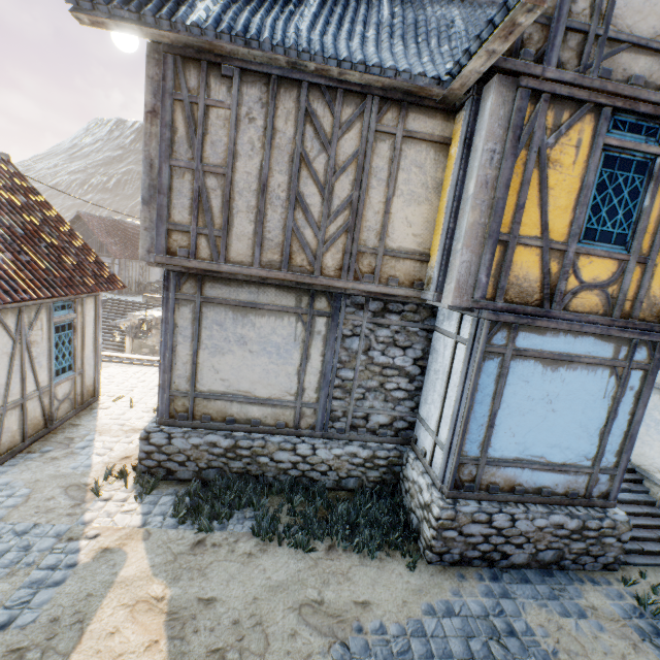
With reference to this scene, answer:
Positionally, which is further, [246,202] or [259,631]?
[246,202]

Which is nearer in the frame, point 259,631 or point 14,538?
point 259,631

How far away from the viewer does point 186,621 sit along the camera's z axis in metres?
3.89

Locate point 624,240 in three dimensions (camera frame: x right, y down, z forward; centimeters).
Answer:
(428, -130, 480)

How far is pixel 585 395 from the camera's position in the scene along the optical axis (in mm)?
5137

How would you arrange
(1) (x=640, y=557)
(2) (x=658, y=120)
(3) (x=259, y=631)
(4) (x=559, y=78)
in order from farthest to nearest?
1. (1) (x=640, y=557)
2. (2) (x=658, y=120)
3. (4) (x=559, y=78)
4. (3) (x=259, y=631)

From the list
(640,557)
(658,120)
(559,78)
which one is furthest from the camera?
(640,557)

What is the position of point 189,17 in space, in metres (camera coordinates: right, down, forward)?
(-1.81, -4.03, 4.25)

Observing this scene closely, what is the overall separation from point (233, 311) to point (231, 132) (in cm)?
280

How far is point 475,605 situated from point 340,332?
14.7 ft

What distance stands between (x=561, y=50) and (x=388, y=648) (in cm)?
766

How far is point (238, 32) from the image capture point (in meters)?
4.18

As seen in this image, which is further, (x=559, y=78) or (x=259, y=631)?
(x=559, y=78)

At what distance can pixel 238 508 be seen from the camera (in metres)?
5.68

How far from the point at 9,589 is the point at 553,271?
26.8 ft

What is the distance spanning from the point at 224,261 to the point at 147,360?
9.00 m

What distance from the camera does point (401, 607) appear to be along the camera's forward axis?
14.4ft

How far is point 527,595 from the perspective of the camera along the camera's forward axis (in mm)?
4844

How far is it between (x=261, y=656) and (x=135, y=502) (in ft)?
10.6

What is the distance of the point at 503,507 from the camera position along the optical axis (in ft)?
17.0

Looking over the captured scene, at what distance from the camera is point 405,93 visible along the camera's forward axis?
194 inches

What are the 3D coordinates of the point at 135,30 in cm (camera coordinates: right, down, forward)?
(-251, -387, 426)

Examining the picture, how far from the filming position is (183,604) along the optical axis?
4.06m
